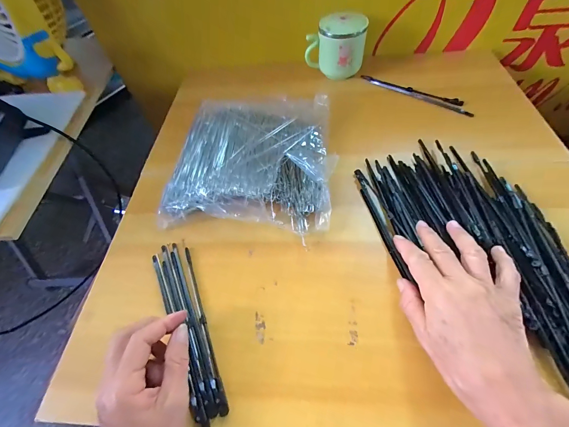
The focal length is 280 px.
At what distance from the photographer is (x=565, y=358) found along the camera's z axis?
23.3cm

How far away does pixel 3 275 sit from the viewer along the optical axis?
3.211ft

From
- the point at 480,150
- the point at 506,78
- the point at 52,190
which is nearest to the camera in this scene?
the point at 480,150

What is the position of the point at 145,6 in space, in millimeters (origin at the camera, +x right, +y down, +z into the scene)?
(-245, -366, 493)

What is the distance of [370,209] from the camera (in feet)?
1.14

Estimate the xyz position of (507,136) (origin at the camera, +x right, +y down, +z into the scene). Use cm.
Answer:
(30.4, -10.5, 38.1)

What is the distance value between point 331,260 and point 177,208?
0.20m

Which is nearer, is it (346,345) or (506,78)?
(346,345)

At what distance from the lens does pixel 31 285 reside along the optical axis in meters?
0.83

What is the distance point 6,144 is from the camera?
45.7cm

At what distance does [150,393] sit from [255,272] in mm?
141

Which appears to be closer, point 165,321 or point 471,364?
point 471,364

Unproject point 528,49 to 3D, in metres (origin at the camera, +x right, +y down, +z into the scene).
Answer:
(0.453, -0.305, 0.520)

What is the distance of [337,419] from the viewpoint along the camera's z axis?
232mm

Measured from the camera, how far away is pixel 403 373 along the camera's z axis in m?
0.24

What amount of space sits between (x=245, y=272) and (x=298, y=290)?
0.206 ft

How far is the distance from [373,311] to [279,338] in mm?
98

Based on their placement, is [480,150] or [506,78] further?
[506,78]

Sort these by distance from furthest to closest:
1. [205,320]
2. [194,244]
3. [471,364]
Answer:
[194,244] → [205,320] → [471,364]

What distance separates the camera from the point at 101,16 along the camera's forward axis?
534 millimetres

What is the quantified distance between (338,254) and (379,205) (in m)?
0.08

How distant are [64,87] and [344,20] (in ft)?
1.84

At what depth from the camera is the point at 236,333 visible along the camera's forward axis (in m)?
0.28
